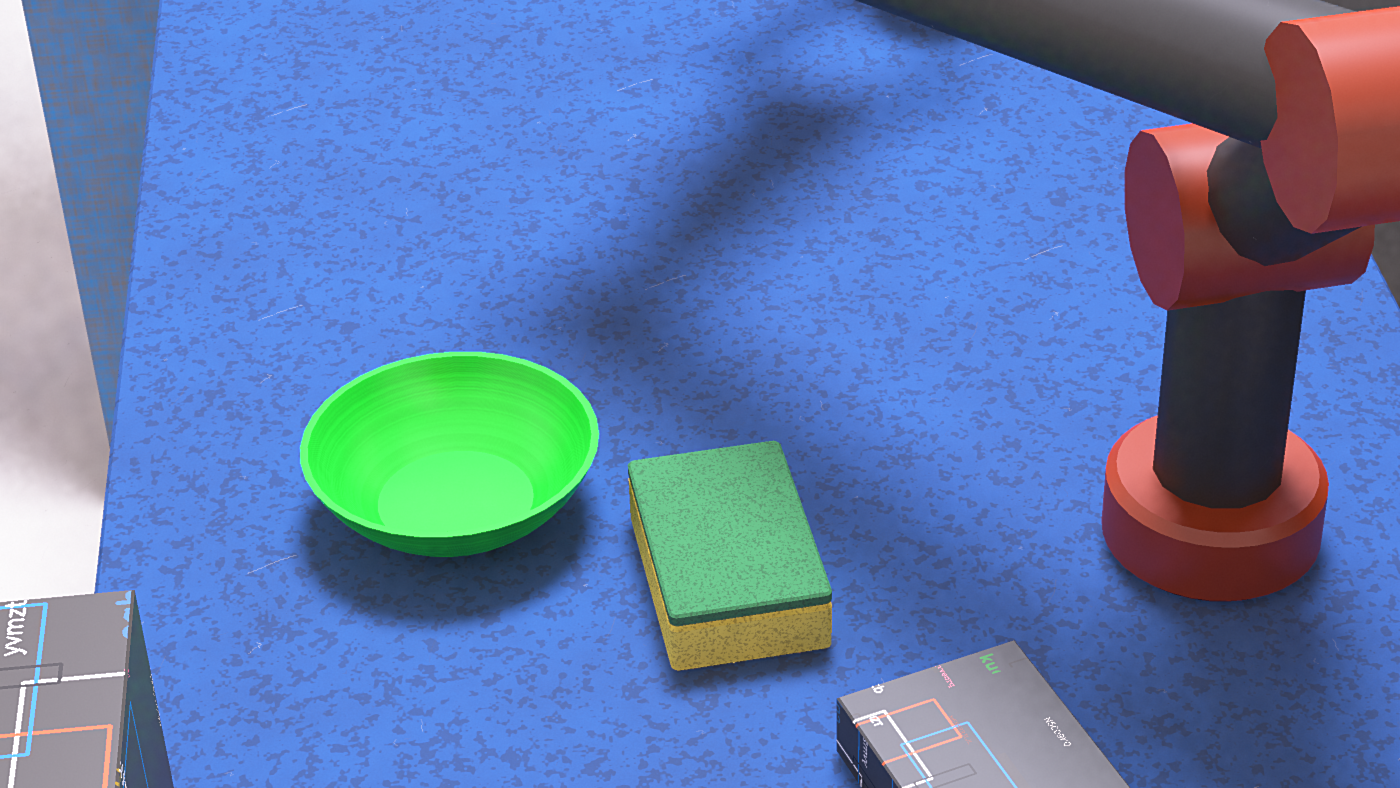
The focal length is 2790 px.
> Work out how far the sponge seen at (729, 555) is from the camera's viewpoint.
~106.3cm
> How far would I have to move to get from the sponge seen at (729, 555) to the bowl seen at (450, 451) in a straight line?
~15.5cm
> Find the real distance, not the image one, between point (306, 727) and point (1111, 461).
~32.9cm
